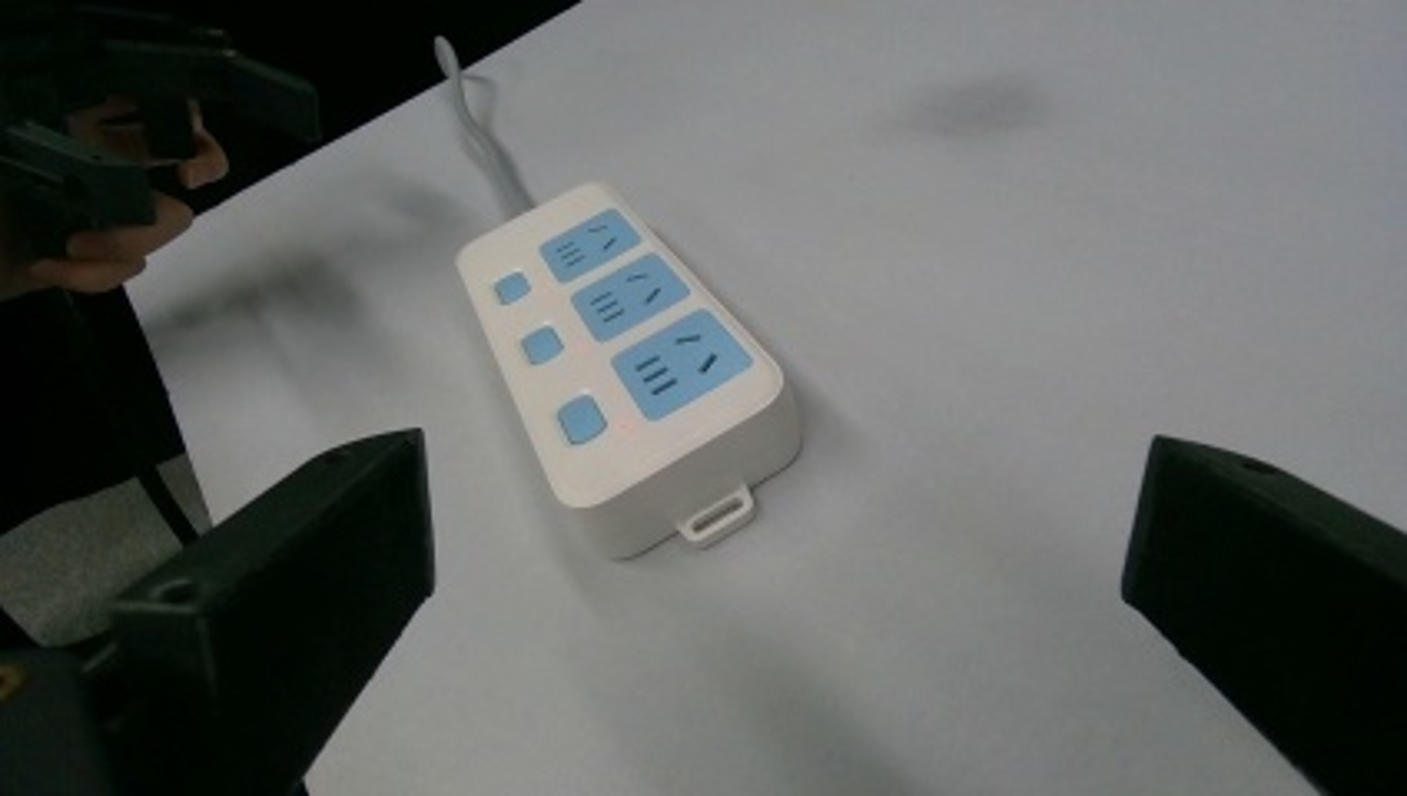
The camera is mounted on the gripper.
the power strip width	6.8 cm.
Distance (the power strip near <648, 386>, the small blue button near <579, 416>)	2.2 cm.
